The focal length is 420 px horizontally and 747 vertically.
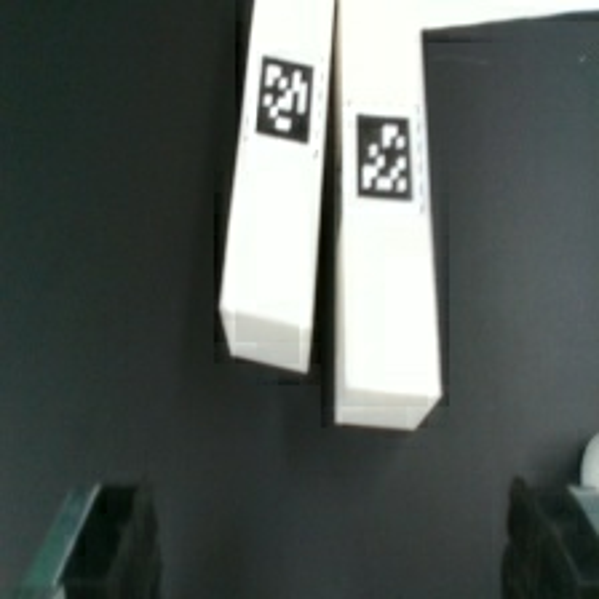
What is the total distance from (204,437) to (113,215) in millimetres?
69

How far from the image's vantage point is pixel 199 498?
0.157 metres

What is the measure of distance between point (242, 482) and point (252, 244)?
0.169 feet

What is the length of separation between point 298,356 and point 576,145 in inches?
5.56

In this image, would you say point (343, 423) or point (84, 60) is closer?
point (343, 423)

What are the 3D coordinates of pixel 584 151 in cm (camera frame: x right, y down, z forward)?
(12.8, -3.7, 19.3)

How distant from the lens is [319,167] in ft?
0.505

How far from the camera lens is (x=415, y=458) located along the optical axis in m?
0.162

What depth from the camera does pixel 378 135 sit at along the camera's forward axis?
15.8cm

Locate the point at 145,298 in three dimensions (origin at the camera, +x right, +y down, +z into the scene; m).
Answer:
(-0.065, 0.001, 0.174)

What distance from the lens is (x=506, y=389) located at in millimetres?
169

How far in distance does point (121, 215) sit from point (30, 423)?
0.057 m

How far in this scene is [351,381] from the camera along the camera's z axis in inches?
5.40

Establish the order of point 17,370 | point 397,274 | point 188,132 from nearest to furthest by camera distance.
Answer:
point 397,274, point 17,370, point 188,132

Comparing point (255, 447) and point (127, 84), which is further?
point (127, 84)

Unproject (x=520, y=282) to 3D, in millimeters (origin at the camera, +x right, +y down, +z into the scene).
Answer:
(91, -3, 179)

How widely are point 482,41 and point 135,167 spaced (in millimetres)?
166

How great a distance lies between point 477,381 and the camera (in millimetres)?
169

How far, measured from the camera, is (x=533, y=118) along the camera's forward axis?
0.196 m

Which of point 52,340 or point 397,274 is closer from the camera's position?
point 397,274

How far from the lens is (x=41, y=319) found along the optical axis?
17.1 cm

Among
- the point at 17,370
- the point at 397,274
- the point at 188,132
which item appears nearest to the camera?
the point at 397,274

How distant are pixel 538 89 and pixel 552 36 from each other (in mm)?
21
